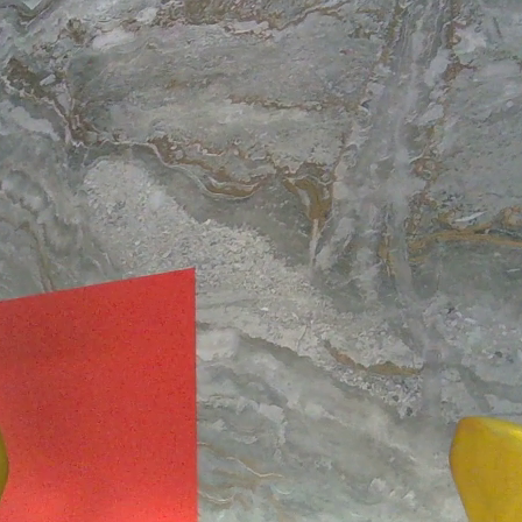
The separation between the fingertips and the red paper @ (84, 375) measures 187mm.
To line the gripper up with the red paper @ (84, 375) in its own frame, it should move 81mm to the left and 94mm down.
